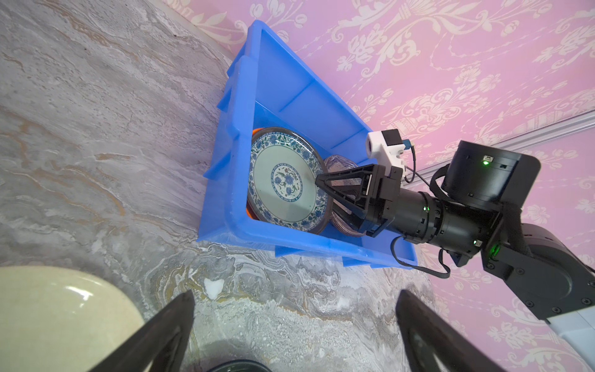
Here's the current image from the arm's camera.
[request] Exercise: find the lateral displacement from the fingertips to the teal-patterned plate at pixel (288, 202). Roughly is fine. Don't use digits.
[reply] Left: nine millimetres
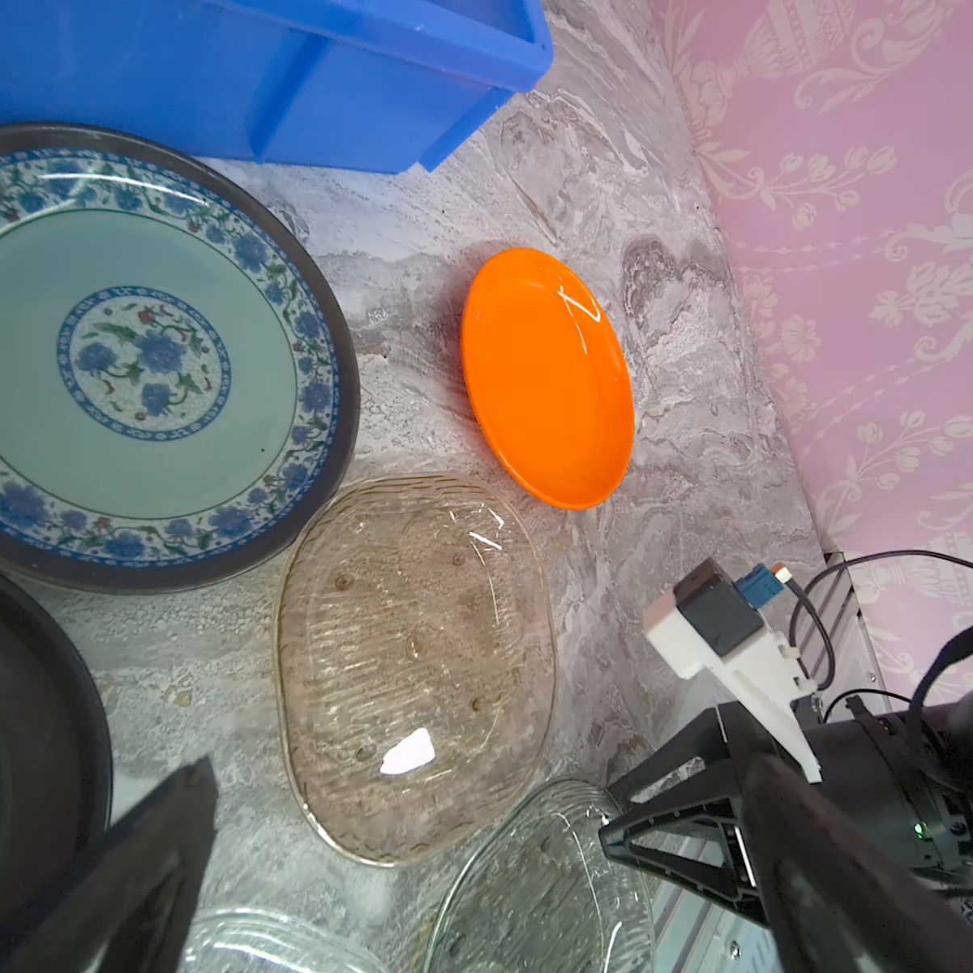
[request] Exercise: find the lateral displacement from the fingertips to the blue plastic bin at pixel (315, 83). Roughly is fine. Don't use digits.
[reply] Left: sixty millimetres
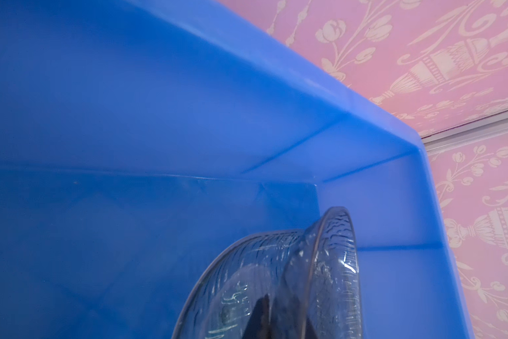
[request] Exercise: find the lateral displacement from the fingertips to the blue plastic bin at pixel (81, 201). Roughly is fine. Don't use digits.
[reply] Left: eighty-eight millimetres
